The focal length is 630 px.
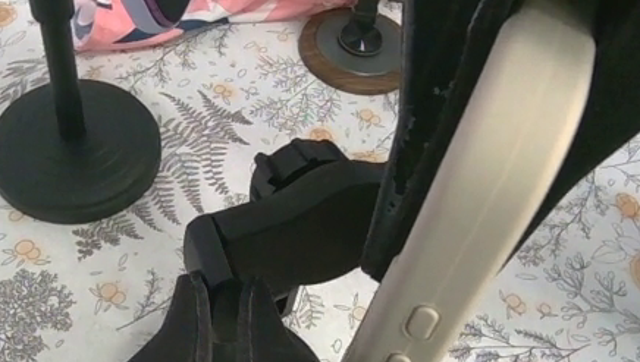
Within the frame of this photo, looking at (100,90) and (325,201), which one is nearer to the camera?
(325,201)

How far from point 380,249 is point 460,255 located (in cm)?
3.9

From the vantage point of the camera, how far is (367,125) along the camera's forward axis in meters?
0.47

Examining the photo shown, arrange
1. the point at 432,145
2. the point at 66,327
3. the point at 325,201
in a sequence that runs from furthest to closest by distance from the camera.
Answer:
the point at 66,327
the point at 325,201
the point at 432,145

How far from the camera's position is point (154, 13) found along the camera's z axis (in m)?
0.27

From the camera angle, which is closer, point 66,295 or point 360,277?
point 66,295

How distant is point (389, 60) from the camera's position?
1.654 feet

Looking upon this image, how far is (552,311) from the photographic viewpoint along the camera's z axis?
408 millimetres

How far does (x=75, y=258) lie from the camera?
0.36 m

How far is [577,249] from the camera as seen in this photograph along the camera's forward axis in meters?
0.44

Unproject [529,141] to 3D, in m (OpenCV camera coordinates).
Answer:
(0.023, -0.004, 0.074)

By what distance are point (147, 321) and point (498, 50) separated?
310 mm

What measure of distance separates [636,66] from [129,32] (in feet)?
1.39

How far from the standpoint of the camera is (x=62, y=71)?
1.119 ft

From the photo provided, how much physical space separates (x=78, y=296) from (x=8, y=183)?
0.285 ft

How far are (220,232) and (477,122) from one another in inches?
3.26

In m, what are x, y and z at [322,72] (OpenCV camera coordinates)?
(0.000, -0.082, 0.486)

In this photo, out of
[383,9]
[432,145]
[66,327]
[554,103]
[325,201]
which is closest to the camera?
[554,103]

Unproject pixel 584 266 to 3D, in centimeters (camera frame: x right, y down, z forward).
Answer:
(17.1, 5.6, 43.3)

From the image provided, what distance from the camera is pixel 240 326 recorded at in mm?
110

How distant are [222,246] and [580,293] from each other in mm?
338

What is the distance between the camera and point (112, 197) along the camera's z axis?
0.38 meters

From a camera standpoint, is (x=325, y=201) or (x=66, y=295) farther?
(x=66, y=295)
